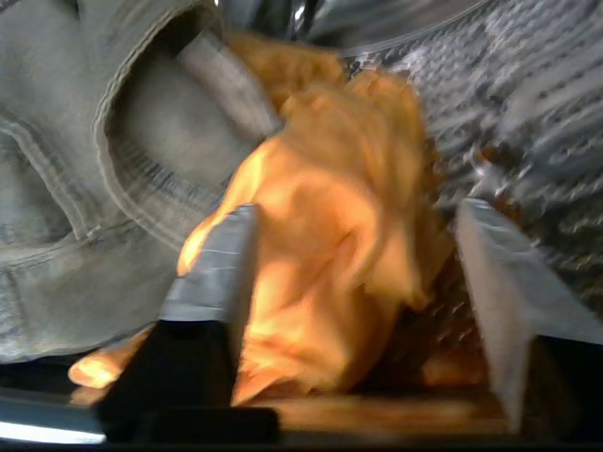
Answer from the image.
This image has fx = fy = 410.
The distance separating the dark grey garment seen at (x=16, y=220) and the surface at (x=80, y=349) is roughly 0.07 m.
Looking through the camera, the dark grey garment seen at (x=16, y=220) is about 0.19 m away.
The 3D distance between the surface at (x=86, y=56) and the surface at (x=50, y=248) comes to 0.11 m.
The depth at the surface at (x=37, y=319) is 0.18 m.
Taking the surface at (x=317, y=370) as the reference, the surface at (x=29, y=157) is farther away by 0.03 m.
The range from the camera to the surface at (x=131, y=289) is 0.20 m.
The distance from the camera to the surface at (x=50, y=248) is 0.19 m.
The depth of the surface at (x=80, y=349) is 0.18 m.
